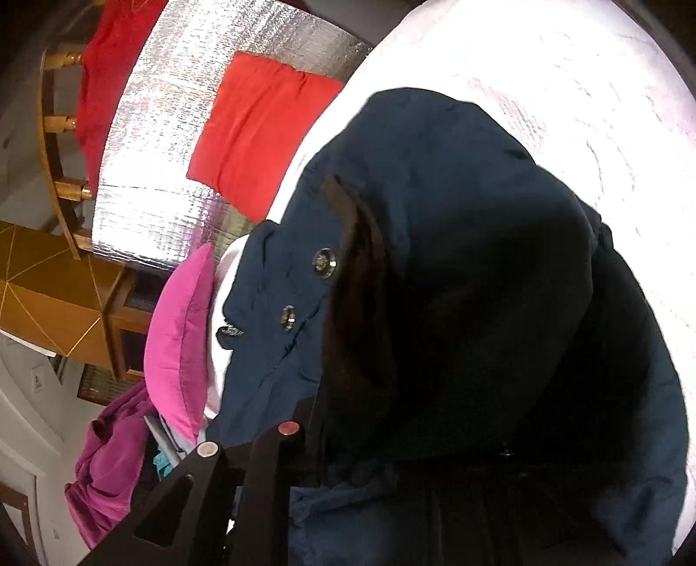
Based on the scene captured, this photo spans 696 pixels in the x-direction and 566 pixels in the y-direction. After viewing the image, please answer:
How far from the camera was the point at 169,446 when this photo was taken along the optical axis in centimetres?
55.6

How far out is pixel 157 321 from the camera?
0.44m

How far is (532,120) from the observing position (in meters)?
0.09

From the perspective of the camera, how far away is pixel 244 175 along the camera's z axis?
53.1 centimetres

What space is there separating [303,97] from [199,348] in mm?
557

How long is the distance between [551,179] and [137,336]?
3.476 feet

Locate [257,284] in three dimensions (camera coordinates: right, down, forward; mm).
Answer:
(-94, -21, 257)

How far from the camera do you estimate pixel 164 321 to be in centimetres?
42.3

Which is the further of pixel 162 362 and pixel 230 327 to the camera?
pixel 162 362

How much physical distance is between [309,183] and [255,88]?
0.53 metres

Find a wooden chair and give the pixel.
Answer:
(56,186)

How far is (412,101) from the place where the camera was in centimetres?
9.8

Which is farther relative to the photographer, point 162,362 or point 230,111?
point 230,111

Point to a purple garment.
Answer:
(109, 471)

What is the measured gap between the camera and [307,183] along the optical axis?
19.3 cm

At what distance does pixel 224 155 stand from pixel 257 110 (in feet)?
0.47

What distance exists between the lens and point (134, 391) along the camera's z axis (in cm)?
71.3

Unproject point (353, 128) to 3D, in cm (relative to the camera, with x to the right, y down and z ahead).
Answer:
(0.1, -10.0, 12.8)

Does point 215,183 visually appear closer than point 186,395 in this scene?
No
